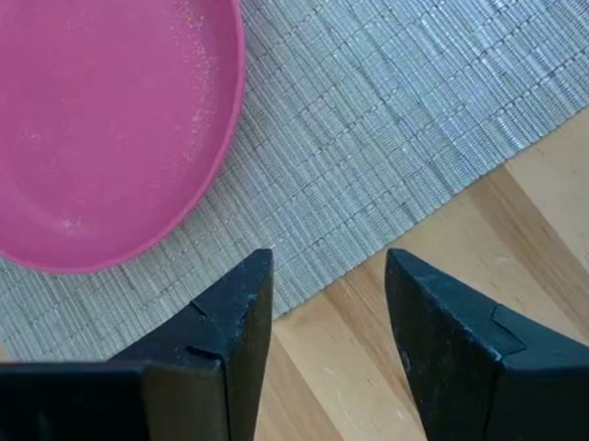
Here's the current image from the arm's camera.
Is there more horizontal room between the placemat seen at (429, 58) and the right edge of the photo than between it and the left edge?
no

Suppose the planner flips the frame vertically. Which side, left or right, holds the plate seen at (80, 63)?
left

